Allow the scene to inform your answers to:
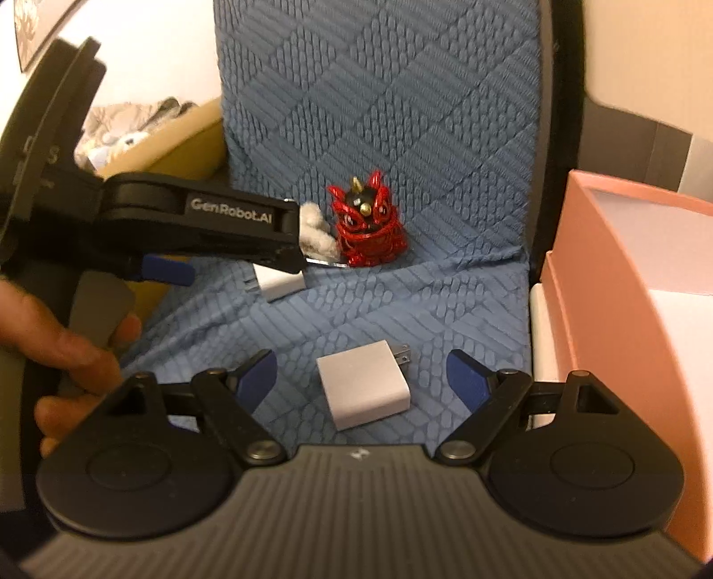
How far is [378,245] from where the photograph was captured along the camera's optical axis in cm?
30.4

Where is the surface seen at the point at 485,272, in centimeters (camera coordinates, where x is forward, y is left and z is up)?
(29.3, -11.5, 0.5)

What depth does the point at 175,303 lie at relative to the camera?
1.026 feet

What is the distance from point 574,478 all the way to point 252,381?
0.092 m

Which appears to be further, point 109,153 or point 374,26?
point 109,153

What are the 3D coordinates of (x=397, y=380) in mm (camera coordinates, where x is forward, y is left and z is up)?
(196, -21, -63)

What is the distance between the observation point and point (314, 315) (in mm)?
282

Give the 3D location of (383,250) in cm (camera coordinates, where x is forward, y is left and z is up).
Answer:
(31.0, -1.9, 2.6)

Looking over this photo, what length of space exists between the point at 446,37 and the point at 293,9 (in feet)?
0.516

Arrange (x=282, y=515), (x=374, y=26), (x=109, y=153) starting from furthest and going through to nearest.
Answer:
1. (x=109, y=153)
2. (x=374, y=26)
3. (x=282, y=515)

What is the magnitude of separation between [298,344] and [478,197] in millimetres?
215

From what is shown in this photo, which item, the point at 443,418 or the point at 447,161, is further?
the point at 447,161

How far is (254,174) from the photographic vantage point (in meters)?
0.361

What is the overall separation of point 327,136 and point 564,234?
24.7cm

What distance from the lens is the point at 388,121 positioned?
0.960 ft

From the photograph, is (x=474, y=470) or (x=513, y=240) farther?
(x=513, y=240)

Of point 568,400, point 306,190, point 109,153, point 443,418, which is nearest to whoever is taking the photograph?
point 568,400

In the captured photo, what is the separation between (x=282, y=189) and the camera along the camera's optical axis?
0.363 m

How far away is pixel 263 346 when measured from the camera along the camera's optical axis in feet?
0.859

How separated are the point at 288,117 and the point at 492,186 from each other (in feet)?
0.728

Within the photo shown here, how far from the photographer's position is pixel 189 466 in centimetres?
4.7

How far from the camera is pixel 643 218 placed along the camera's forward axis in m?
0.216

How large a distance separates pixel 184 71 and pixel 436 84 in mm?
830
